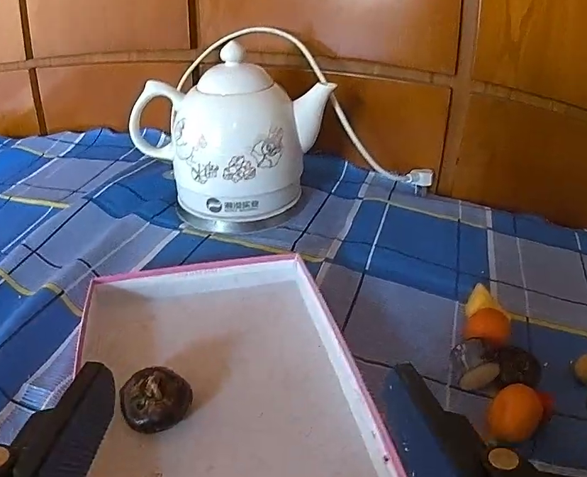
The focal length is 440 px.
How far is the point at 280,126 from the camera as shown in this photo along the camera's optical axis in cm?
44.2

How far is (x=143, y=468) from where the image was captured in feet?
0.768

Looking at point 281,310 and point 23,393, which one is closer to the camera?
point 23,393

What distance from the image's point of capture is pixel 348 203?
54.3 cm

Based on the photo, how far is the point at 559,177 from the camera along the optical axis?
52.6 centimetres

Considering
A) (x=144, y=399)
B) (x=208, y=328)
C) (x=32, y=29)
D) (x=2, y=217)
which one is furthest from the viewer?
(x=32, y=29)

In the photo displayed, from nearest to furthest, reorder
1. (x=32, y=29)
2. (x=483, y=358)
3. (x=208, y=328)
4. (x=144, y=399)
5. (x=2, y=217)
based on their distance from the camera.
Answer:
(x=144, y=399) < (x=483, y=358) < (x=208, y=328) < (x=2, y=217) < (x=32, y=29)

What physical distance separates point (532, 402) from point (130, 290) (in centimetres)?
33.4

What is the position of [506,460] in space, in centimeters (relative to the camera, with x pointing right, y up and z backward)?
(4.6, -4.5, -7.5)

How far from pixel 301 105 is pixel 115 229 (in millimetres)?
248

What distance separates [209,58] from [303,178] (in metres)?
0.229

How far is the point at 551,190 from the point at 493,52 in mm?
207

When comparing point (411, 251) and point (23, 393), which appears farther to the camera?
point (411, 251)

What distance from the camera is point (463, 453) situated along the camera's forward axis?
3.10 inches

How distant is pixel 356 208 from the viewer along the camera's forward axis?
530 mm

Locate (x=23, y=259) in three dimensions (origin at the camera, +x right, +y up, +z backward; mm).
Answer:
(-283, -21, -395)

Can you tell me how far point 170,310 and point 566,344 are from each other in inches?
14.59

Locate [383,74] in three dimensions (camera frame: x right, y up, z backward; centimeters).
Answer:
(12.4, 21.8, -54.4)

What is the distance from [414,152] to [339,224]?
0.179 m

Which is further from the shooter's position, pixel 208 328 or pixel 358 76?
pixel 358 76

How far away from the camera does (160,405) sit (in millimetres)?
253

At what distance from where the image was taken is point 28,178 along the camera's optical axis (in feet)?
1.971

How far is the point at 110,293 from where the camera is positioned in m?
0.354
